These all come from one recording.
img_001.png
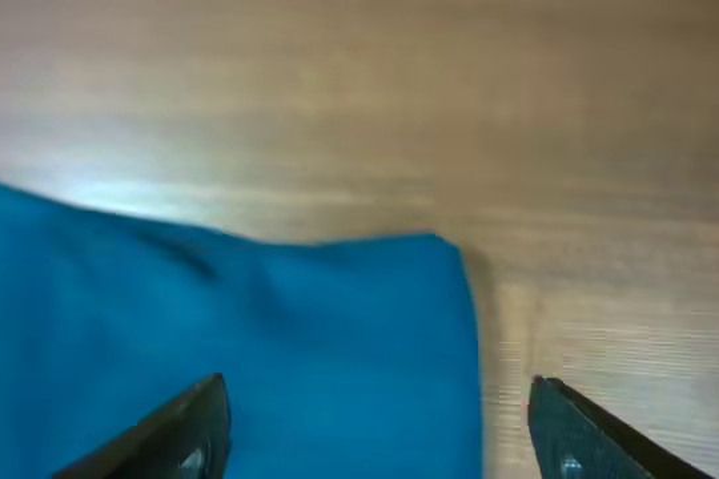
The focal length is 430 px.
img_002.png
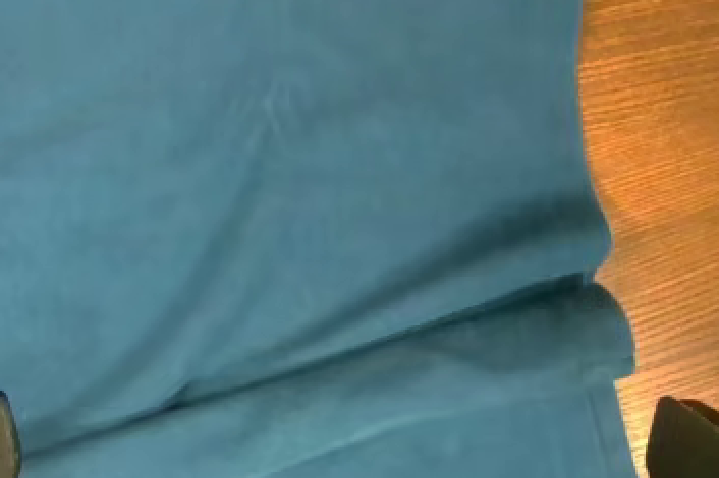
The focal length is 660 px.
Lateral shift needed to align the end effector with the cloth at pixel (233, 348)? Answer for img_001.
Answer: Left by 3.7 in
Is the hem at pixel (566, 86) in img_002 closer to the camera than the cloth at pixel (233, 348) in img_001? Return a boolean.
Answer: False
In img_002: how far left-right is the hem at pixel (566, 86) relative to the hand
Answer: Right by 3.9 in
